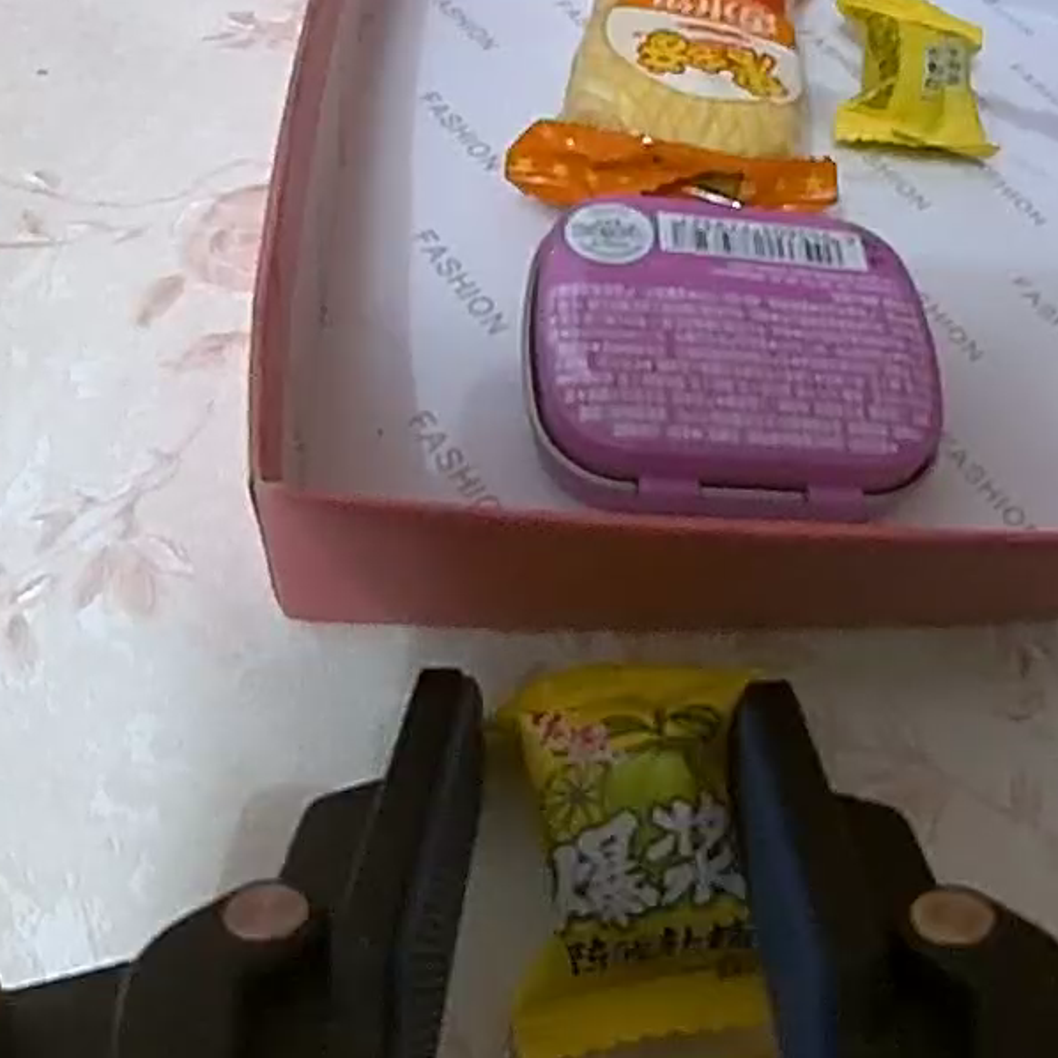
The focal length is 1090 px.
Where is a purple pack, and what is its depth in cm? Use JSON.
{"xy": [722, 360], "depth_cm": 14.4}
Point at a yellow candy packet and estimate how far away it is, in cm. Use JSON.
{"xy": [623, 751], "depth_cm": 11.4}
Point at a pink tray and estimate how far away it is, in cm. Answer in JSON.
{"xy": [418, 439], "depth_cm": 15.0}
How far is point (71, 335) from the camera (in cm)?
15.2
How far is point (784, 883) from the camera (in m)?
0.089
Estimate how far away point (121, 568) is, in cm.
13.3
